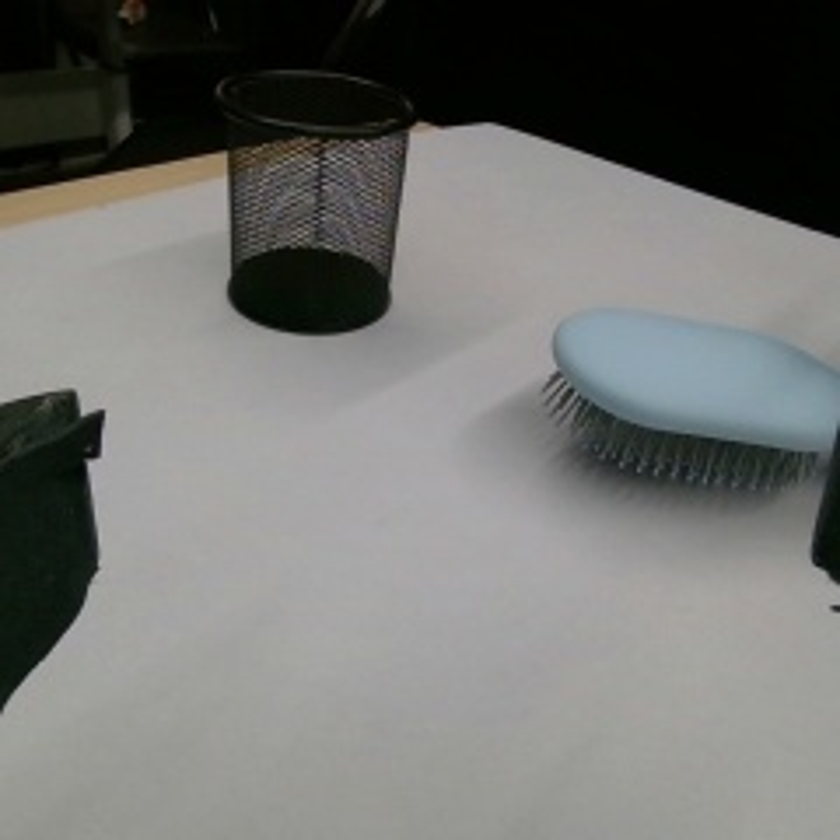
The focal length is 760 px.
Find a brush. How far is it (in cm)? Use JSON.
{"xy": [698, 404], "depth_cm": 27.8}
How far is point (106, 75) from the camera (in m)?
1.648
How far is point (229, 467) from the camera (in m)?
0.281
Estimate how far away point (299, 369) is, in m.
0.340
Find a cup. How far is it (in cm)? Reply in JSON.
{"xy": [309, 232], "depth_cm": 33.2}
